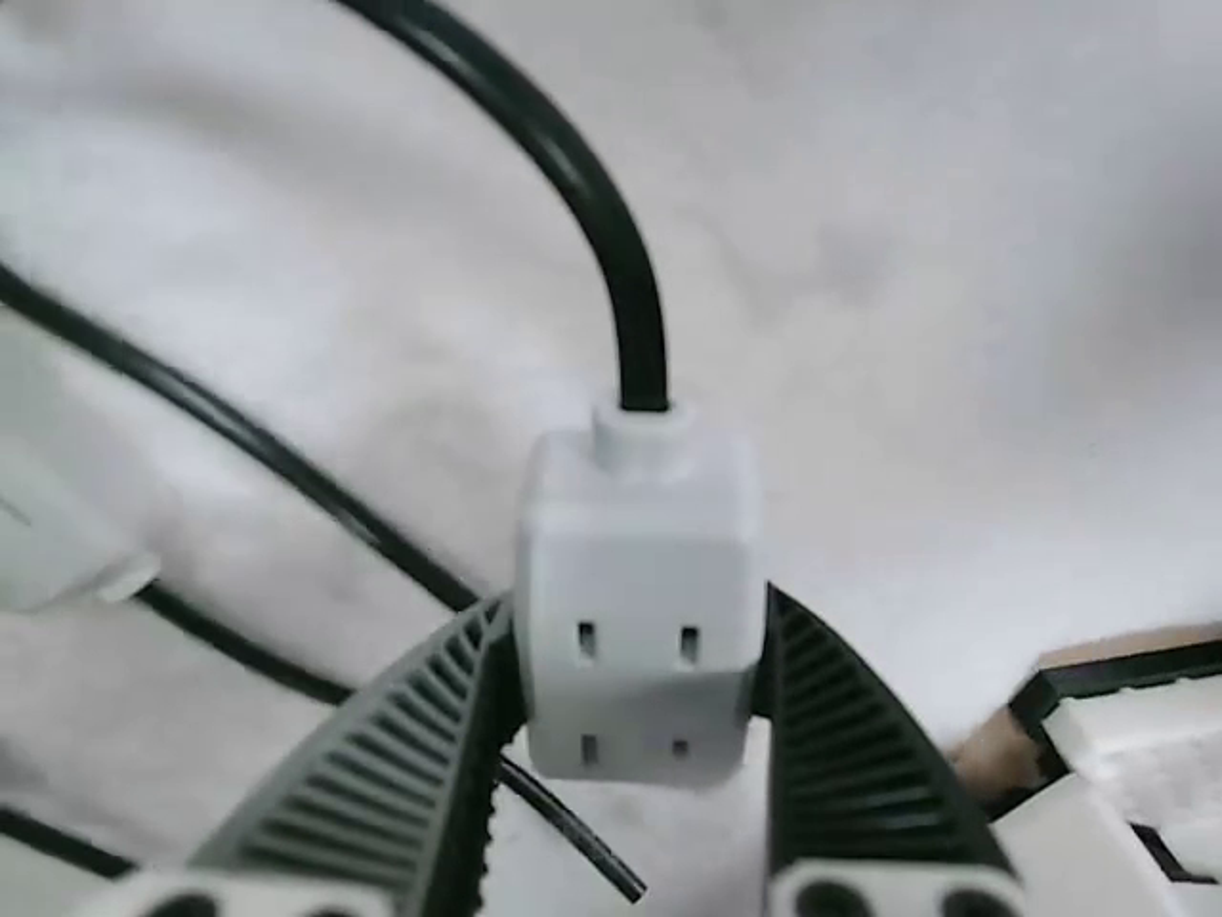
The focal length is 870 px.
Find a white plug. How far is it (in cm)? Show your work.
Position in the image: (638, 591)
Edge pixels: (516, 591), (764, 598)
Size in the image = sqrt((764 - 516)^2 + (598 - 591)^2) = 248 px
Actual size ≈ 3.0 cm
Distance from the camera = focal length * actual size / size in the image = 870 * 3.0 / 248 = 10.5 cm
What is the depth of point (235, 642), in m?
0.165
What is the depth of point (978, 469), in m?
0.173
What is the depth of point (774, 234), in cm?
13.5
